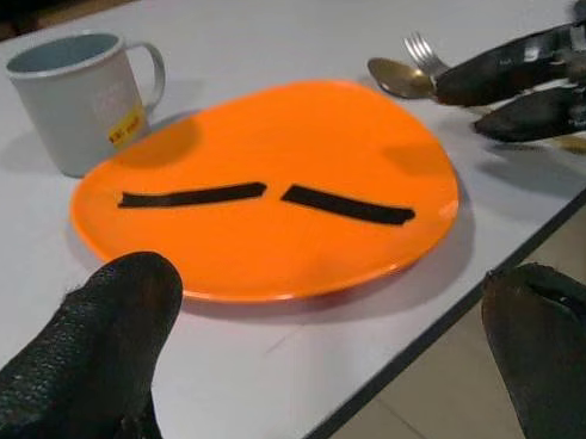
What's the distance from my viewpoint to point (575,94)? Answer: 24.9 centimeters
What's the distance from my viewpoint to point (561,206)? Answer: 26.9 centimeters
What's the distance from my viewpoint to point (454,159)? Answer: 31.2 centimeters
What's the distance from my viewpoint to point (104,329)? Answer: 6.8 centimeters
